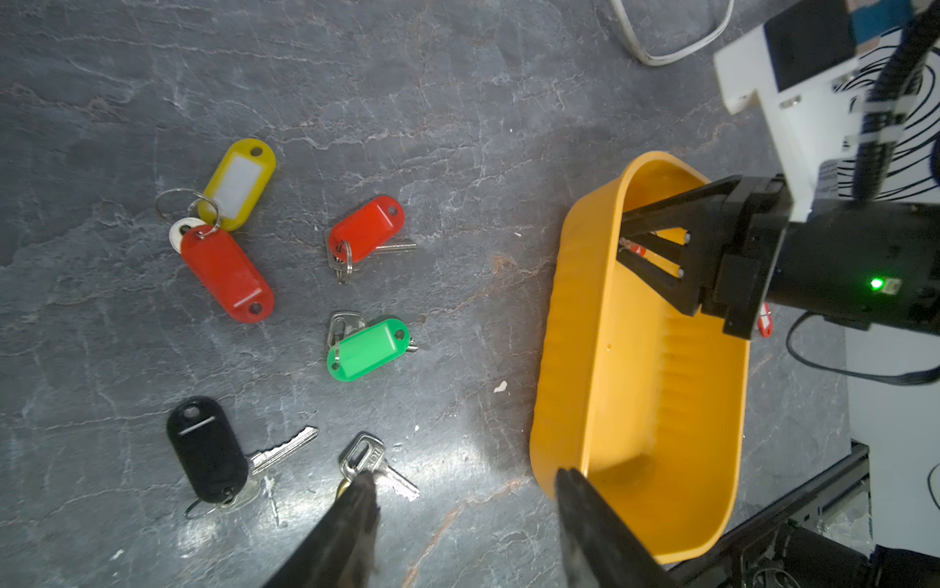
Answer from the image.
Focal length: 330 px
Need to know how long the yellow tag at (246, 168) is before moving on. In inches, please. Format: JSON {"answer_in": 1.6}
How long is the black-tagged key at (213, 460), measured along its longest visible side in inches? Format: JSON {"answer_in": 2.0}
